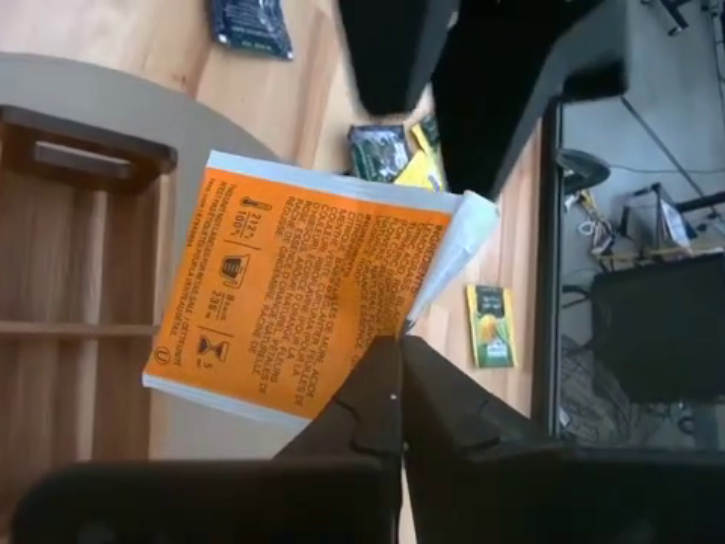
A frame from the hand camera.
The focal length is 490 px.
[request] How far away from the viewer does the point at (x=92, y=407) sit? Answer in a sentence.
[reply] The camera is separated from the point at (x=92, y=407) by 230 mm.
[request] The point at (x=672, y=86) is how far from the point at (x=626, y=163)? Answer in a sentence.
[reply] The Euclidean distance from the point at (x=626, y=163) to the point at (x=672, y=86) measures 1455 mm.
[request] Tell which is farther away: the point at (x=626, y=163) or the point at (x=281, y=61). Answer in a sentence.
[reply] From the camera's viewpoint, the farther of the point at (x=626, y=163) and the point at (x=281, y=61) is the point at (x=626, y=163).
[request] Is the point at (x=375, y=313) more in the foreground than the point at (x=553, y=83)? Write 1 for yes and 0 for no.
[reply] 1
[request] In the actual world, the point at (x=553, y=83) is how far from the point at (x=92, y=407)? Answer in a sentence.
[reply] As the crow flies, the point at (x=553, y=83) to the point at (x=92, y=407) is 236 mm.
